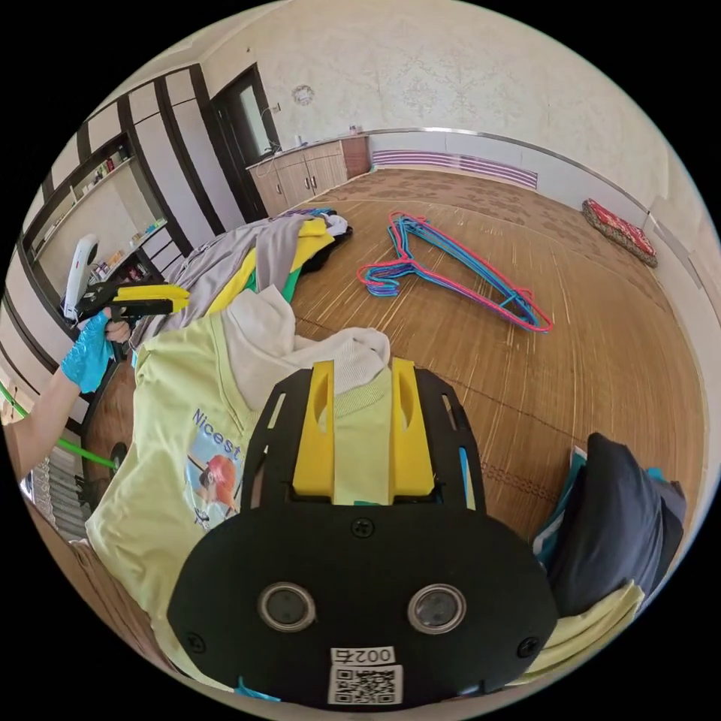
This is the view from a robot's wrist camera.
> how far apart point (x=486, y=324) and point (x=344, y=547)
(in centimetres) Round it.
Around 40cm.
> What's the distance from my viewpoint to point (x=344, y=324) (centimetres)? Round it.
Looks like 39cm.
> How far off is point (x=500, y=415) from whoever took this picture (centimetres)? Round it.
Close to 26cm.
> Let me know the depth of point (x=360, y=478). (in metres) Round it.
Close to 0.22m.
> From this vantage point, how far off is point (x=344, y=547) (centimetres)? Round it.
Estimated at 4cm.
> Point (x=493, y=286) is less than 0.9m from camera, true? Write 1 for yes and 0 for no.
1
